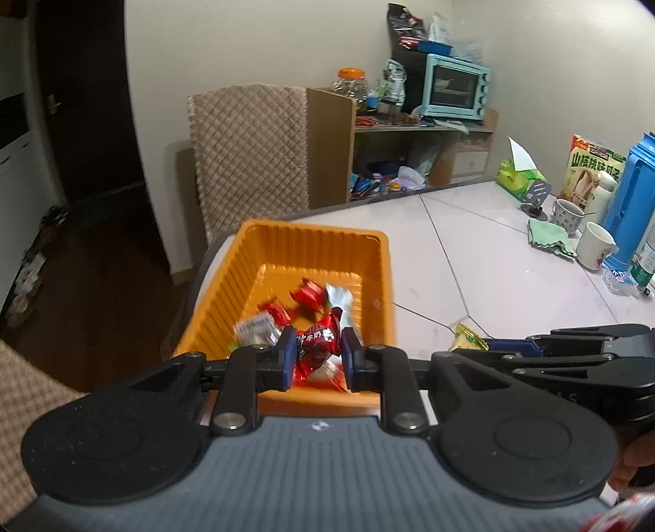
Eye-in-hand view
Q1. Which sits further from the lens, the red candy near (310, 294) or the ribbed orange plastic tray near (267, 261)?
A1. The ribbed orange plastic tray

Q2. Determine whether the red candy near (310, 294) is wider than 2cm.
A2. Yes

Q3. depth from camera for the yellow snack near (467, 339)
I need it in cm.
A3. 20.1cm

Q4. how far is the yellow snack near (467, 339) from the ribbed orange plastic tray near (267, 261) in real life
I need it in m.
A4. 0.335m

